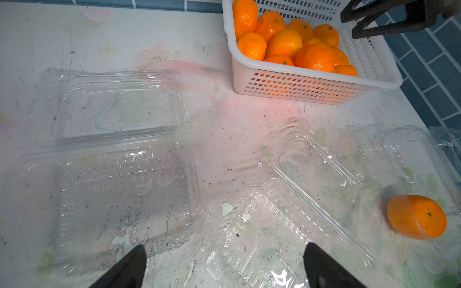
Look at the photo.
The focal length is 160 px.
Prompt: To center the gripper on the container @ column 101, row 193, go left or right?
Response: left

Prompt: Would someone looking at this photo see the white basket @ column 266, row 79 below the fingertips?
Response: no

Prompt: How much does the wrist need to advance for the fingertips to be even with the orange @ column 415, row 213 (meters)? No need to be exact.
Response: 0.15m

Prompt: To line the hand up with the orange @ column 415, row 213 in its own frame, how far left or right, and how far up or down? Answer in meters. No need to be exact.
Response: 0.33m right, then 0.13m down

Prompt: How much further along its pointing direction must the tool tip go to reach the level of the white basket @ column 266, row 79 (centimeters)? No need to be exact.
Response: 25cm

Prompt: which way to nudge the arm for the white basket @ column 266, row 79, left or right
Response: right

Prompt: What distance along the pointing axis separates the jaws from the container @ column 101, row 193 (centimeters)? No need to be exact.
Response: 13cm

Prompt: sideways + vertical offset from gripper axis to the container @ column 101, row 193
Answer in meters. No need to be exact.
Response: 0.18m left, then 0.07m down

